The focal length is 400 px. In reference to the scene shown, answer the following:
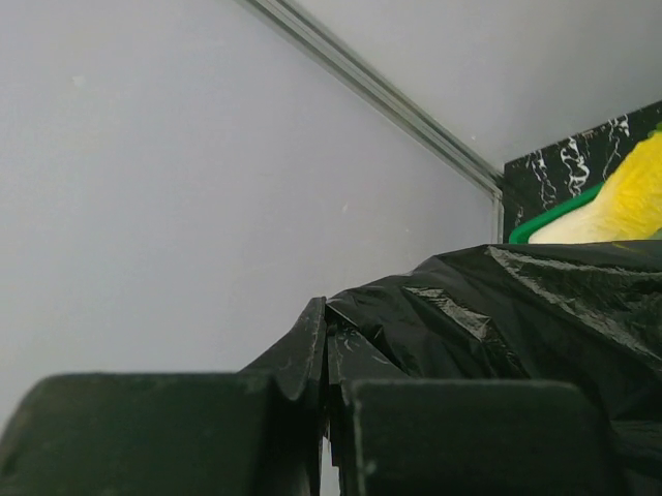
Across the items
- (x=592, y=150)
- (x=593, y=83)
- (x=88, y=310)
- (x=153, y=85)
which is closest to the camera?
(x=88, y=310)

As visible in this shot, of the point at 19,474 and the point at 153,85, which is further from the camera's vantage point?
the point at 153,85

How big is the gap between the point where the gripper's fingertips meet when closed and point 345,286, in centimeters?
34.1

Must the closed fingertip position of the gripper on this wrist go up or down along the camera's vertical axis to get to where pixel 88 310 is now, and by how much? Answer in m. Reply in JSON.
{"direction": "down", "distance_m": 0.028}

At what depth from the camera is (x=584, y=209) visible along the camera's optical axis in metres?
0.470

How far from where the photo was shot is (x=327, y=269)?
477 mm

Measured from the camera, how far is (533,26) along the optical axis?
468 millimetres

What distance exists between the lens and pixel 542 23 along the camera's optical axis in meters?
0.464

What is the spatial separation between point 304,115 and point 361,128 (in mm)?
94

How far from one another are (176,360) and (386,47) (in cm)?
45.7

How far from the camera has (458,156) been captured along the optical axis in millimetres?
663

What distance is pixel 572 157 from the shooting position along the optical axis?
59.7 centimetres

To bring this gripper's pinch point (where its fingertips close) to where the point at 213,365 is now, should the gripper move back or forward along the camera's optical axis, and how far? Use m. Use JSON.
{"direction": "forward", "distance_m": 0.227}

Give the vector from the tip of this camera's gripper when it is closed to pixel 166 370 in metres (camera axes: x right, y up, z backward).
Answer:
(-0.144, -0.085, -0.202)

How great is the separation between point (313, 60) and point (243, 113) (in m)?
0.145

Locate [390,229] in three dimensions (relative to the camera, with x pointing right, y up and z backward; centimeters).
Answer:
(8.0, 3.0, -55.5)

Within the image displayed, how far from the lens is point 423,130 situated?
24.34 inches

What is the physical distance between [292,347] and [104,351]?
0.298 metres

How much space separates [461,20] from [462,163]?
24.0cm

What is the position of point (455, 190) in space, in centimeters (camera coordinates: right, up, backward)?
(20.4, 10.1, -66.7)

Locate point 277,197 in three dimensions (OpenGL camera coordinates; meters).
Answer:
(-0.062, 0.061, -0.454)

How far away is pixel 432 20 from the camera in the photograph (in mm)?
483

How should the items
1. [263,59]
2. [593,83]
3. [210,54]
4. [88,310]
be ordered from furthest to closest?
[593,83]
[263,59]
[210,54]
[88,310]

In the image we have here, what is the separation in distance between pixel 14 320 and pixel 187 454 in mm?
349

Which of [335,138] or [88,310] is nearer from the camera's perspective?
[88,310]

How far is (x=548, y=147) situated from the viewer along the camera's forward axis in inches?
25.06

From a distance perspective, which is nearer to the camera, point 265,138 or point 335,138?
point 265,138
